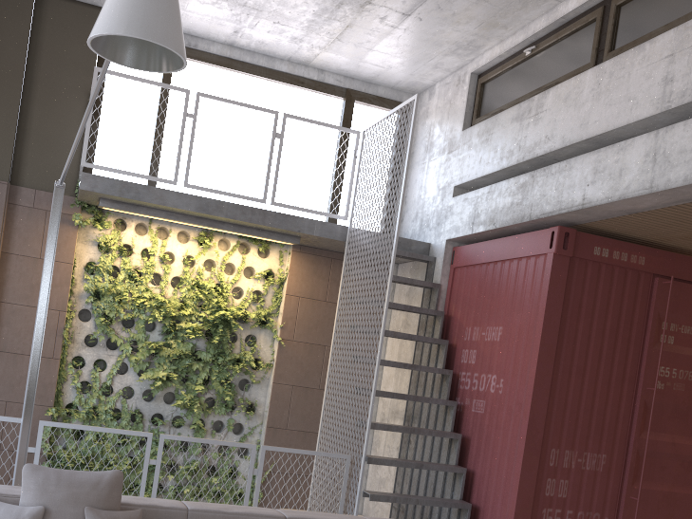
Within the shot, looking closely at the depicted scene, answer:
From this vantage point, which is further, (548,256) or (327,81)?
(327,81)

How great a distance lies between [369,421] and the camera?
7187 mm

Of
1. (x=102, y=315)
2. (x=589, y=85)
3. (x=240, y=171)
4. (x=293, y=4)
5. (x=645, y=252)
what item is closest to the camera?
(x=589, y=85)

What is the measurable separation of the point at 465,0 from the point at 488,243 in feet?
7.06

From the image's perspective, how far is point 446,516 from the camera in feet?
24.9

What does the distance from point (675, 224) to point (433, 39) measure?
3.23 metres

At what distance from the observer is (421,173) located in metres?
9.75

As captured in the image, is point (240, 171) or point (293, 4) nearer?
point (293, 4)

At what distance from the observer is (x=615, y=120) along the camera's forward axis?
21.1 feet

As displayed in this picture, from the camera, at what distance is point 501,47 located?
847cm

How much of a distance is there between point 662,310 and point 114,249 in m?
5.50

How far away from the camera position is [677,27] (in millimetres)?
5993

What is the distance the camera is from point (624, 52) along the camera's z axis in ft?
21.4

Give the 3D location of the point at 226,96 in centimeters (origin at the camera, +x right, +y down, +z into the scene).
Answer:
(-133, -178, 956)

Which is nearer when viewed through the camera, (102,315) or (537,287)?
(537,287)

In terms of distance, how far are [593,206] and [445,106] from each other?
3.35m

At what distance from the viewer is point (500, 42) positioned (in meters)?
8.51

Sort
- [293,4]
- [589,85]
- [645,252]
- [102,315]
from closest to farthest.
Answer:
[589,85] < [645,252] < [293,4] < [102,315]

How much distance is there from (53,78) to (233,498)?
485cm

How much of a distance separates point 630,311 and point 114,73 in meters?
5.21

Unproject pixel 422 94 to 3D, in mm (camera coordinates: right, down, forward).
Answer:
(895, -1903, 10176)

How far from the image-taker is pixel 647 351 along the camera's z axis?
725 cm

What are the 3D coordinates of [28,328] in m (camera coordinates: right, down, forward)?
(-3.28, 0.71, 8.49)
